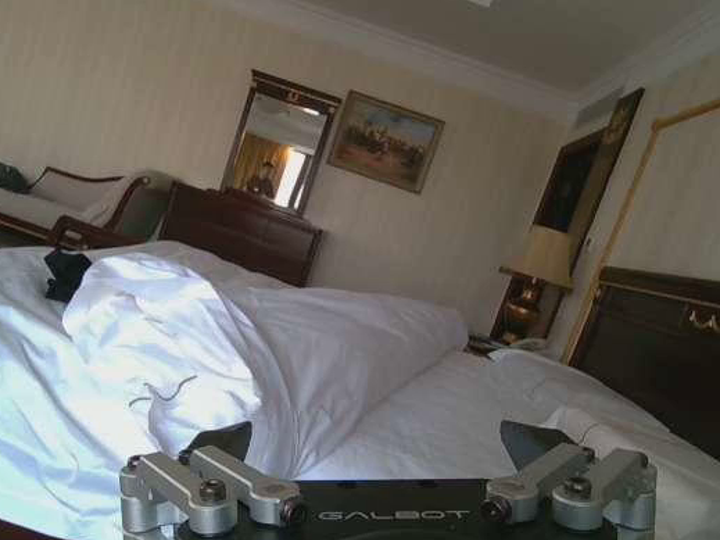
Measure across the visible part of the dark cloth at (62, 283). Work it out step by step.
Real size ≈ 9.9 cm
Endpoints: (58, 301), (69, 255)
Size in the image = √((69 − 58)² + (301 − 255)²) = 47 px
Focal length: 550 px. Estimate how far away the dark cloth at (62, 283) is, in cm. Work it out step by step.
Depth = focal length × real size ÷ size in the image = 550 × 9.9 ÷ 47 = 115.9 cm
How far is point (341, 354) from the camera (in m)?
1.136
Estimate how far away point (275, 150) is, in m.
4.273
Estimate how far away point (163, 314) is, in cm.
92.9
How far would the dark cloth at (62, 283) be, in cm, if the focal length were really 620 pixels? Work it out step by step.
Depth = focal length × real size ÷ size in the image = 620 × 9.9 ÷ 47 = 130.6 cm
